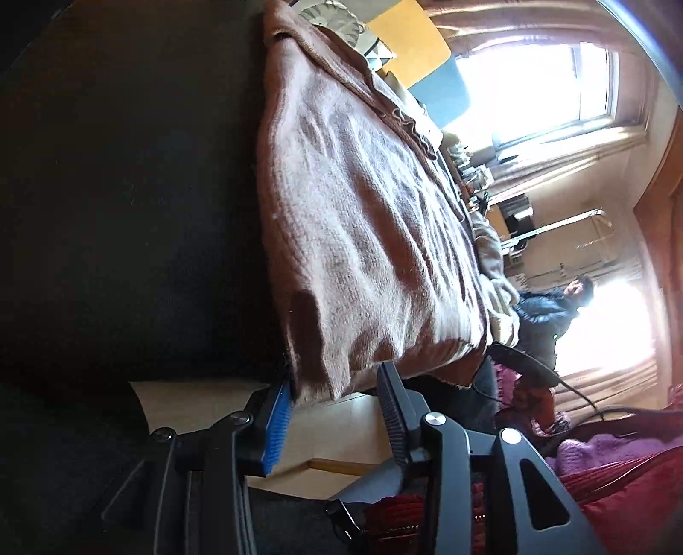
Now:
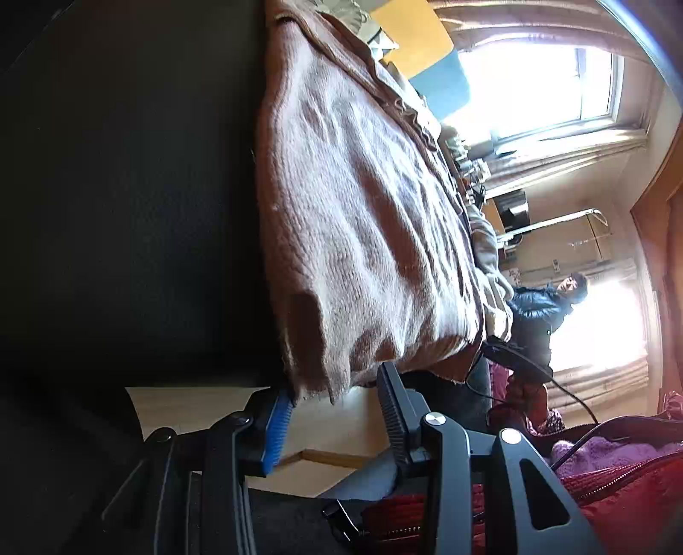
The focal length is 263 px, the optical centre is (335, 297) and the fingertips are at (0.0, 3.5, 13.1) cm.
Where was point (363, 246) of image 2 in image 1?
[360, 252]
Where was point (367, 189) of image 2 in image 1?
[364, 198]
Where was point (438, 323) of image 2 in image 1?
[438, 326]
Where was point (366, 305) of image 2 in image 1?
[363, 306]
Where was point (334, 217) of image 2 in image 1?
[330, 225]
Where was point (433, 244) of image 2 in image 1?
[432, 250]
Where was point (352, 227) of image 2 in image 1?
[349, 234]
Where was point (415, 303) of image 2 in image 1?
[413, 306]
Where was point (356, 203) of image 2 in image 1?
[353, 212]
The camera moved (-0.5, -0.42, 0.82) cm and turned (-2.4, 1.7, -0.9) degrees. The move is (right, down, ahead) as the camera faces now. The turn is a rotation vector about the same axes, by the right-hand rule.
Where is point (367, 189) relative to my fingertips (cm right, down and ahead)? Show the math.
Same point in image 1: (364, 198)
Lens distortion: small
With the camera's turn undone = (364, 198) rotated by (2.4, -1.7, 0.9) degrees = (358, 186)
Shift in x = 358 - 367 = -9 px, too small to triangulate
Depth ≈ 15.9 cm
Right of the camera ≈ 2.1 cm
Down from the camera ≈ -7.0 cm
Offset = (right, down, depth) - fingertips = (2.1, -7.0, 15.9) - (0.0, 3.5, 13.1) = (2.1, -10.5, 2.8) cm
Would closing now pinch that exact spot? no
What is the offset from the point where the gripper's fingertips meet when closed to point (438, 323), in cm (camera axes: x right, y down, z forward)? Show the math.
Same point in image 1: (438, 326)
Lens distortion: too large to triangulate
Depth ≈ 20.9 cm
Right of the camera ≈ 8.6 cm
Down from the camera ≈ 2.2 cm
Offset = (right, down, depth) - fingertips = (8.6, 2.2, 20.9) - (0.0, 3.5, 13.1) = (8.6, -1.3, 7.8) cm
Would closing now pinch that exact spot? no
